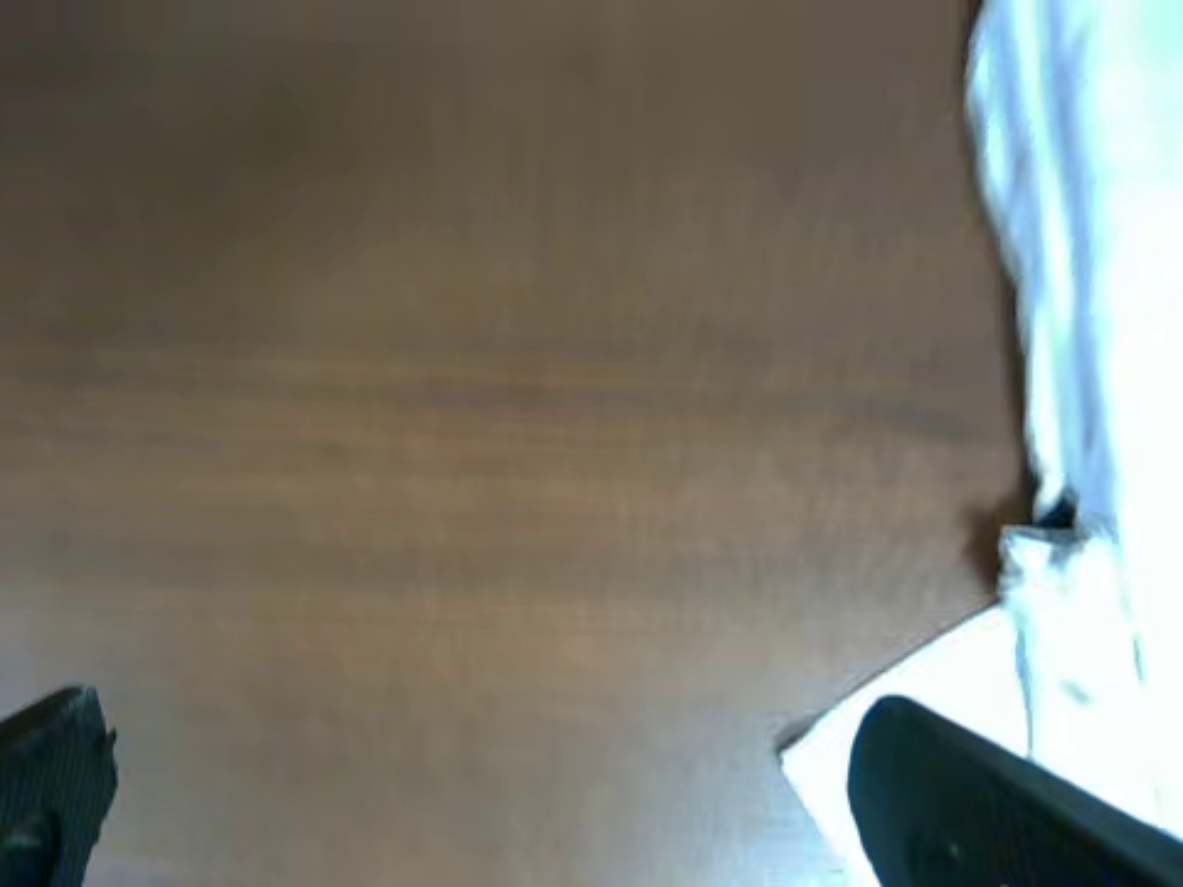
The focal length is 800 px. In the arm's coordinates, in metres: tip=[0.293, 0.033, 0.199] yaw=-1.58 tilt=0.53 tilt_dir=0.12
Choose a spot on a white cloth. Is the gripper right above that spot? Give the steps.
White cloth: at (1154, 348)
Where the gripper would land: (525, 588)
Error right in the image ≈ 0.212 m
Error up in the image ≈ 0.085 m
Image right, in the arm's axes = (cos(yaw), sin(yaw)) = (cos(-1.58), sin(-1.58)) = (-0.009, -1.000)
Image up, in the arm's axes = (-sin(yaw), cos(yaw)) = (1.000, -0.009)
Move = error right × image right + error up × image up = 0.212 × (-0.009, -1.000) + 0.085 × (1.000, -0.009) = (0.083, -0.213) m
New position = tip + move = (0.293, 0.033) + (0.083, -0.213) = (0.376, -0.180) m
Distance to move = √(0.083² + (-0.213)²) = 0.229 m
Lined up (within 0.02 m)? 0.229 ≥ 0.02, so no
